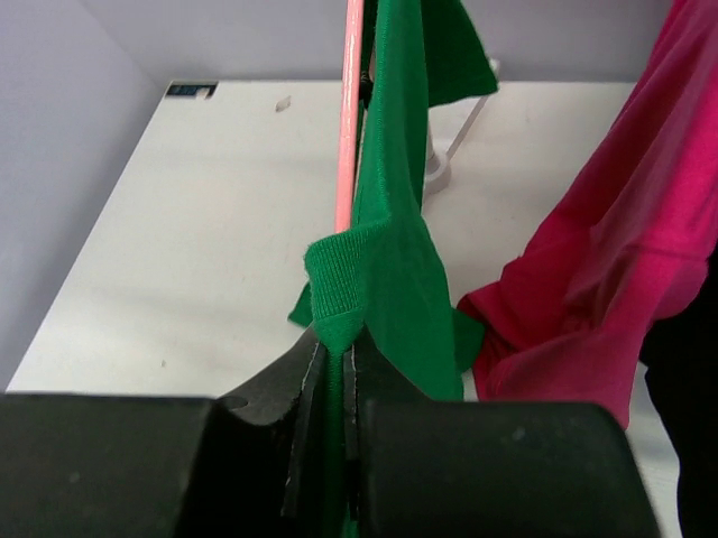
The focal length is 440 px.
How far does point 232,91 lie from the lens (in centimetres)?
76.9

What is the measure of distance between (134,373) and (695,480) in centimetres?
60.2

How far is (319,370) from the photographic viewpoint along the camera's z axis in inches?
3.77

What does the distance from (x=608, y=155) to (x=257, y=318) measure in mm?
427

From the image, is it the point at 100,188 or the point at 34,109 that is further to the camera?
the point at 100,188

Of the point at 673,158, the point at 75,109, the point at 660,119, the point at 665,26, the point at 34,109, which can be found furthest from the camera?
the point at 75,109

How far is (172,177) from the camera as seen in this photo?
0.724 m

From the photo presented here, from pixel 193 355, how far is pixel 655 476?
0.523m

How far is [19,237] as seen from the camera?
658 millimetres

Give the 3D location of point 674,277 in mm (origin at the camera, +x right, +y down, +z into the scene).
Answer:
(112, 1, 154)

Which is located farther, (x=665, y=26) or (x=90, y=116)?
(x=90, y=116)

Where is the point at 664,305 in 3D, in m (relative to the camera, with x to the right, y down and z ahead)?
(0.115, 0.011, 0.163)

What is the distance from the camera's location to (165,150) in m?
0.756

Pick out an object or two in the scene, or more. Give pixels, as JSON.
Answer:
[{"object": "hanger", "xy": [350, 123]}, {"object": "magenta shirt", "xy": [606, 258]}]

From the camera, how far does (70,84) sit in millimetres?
691

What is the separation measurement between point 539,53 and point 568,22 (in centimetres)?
5.2

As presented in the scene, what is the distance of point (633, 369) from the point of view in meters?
0.193

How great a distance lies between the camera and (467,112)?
0.587m
